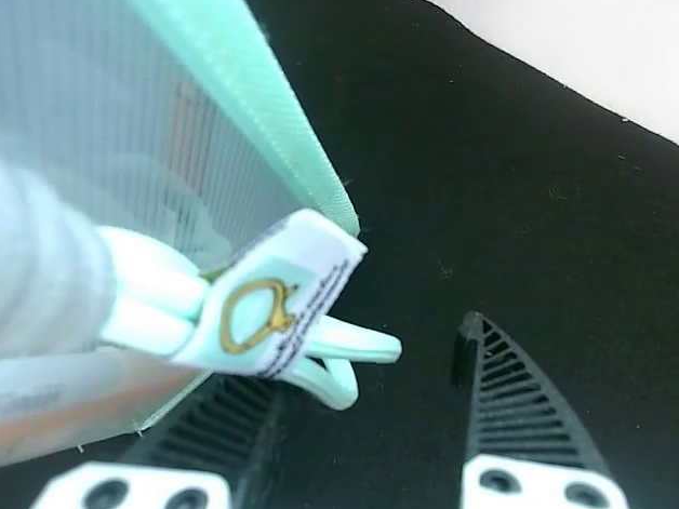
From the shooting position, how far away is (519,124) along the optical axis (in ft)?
0.963

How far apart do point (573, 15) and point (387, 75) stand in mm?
110

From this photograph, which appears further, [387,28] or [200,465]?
[387,28]

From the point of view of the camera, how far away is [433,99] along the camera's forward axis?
307 mm

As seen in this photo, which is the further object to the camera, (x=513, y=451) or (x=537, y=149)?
(x=537, y=149)

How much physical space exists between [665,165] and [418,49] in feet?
0.536

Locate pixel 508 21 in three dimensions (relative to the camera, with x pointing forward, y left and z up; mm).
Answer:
(298, -103, 142)

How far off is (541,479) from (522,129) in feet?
0.836

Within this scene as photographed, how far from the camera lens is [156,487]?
2.86 inches

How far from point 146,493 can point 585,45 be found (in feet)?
1.000

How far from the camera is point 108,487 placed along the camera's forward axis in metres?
0.074

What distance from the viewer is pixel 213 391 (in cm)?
10.1

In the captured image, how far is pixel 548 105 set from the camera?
0.298m

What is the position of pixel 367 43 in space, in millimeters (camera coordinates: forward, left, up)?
(329, -19, 142)

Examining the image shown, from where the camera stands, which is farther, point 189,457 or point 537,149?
point 537,149

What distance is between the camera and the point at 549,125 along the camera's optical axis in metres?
0.292

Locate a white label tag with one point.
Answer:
[282, 304]

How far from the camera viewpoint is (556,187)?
0.879 ft
